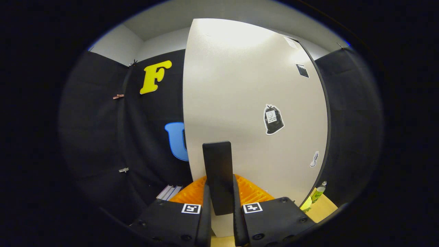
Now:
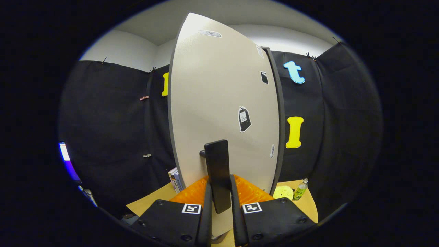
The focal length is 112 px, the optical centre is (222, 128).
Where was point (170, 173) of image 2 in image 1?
[159, 197]
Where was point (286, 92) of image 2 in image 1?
hidden
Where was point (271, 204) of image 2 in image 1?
on the gripper
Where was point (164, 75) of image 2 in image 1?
[145, 69]
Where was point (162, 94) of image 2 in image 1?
[141, 92]
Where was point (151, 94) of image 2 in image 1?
[127, 92]
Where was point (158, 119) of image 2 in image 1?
[134, 123]
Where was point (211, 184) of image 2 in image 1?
on the gripper
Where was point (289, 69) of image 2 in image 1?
hidden
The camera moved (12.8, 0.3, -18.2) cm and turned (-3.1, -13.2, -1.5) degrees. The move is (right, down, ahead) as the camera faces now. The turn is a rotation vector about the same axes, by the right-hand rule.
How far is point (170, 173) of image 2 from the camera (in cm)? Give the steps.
Match in image 1: (159, 197)
Lens distortion: too large to triangulate
Depth by eye ≈ 60.4 cm
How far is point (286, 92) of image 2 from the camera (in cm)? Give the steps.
Match in image 1: hidden, so can't triangulate
Depth by eye ≈ 81.7 cm
